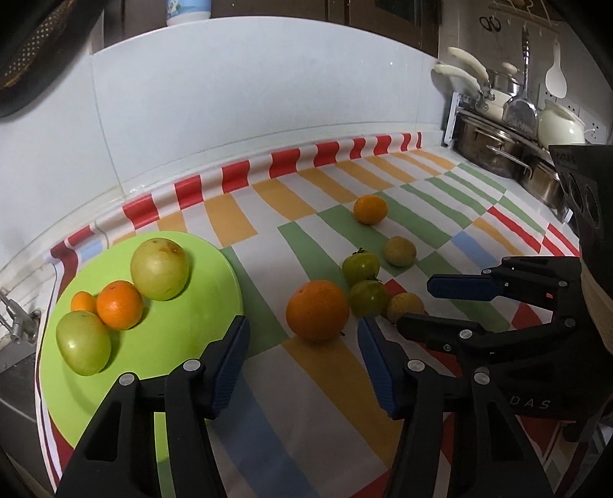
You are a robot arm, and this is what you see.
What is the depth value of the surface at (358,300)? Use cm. 16 centimeters
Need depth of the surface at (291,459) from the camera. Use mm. 97 millimeters
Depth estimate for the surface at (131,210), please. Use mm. 232 millimeters
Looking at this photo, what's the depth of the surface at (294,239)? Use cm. 23 centimeters
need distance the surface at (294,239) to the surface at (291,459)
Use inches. 7 inches
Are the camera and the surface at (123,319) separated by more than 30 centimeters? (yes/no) no
